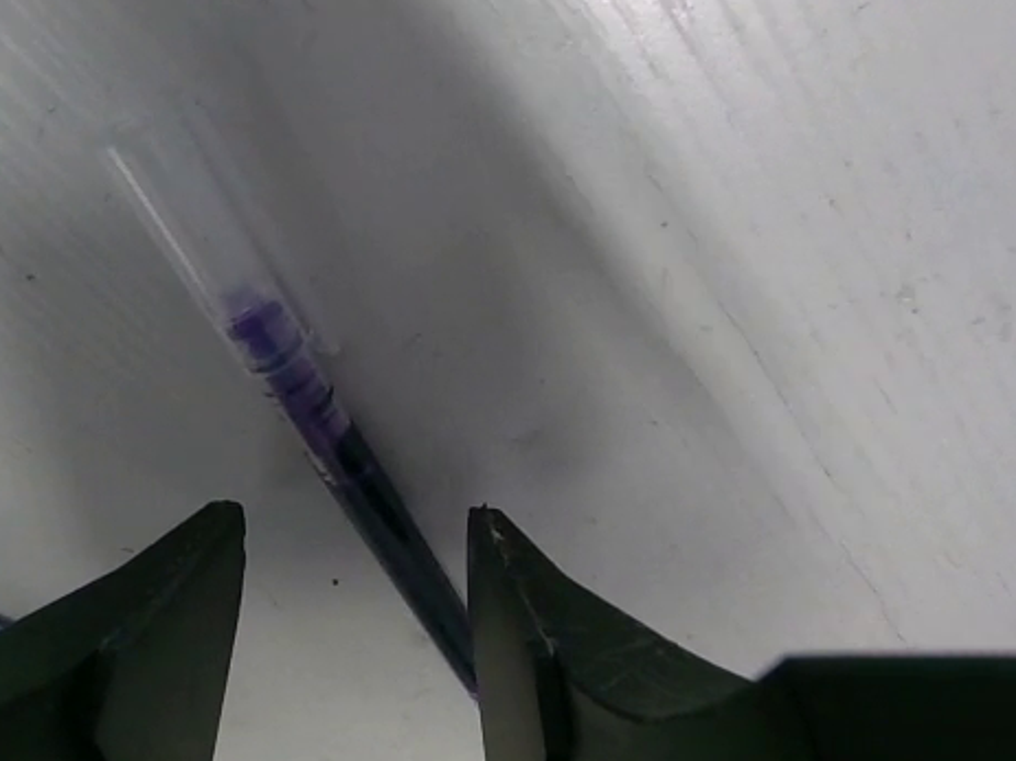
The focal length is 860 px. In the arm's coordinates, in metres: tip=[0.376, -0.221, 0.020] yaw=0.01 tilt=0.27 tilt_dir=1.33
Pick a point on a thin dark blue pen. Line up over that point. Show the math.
Thin dark blue pen: at (334, 435)
Spot straight below the gripper: (349, 493)
Offset right in the image ≈ -0.002 m
Offset up in the image ≈ 0.013 m
Image right, in the arm's axes = (cos(yaw), sin(yaw)) = (cos(0.01), sin(0.01)) = (1.000, 0.010)
Image up, in the arm's axes = (-sin(yaw), cos(yaw)) = (-0.010, 1.000)
Move = offset right × image right + offset up × image up = -0.002 × (1.000, 0.010) + 0.013 × (-0.010, 1.000) = (-0.002, 0.013) m
Target = tip + move = (0.376, -0.221) + (-0.002, 0.013) = (0.374, -0.208) m
Length of the move = √((-0.002)² + 0.013²) = 0.013 m
Lined up before the move (within 0.02 m)? 0.013 < 0.02, so yes
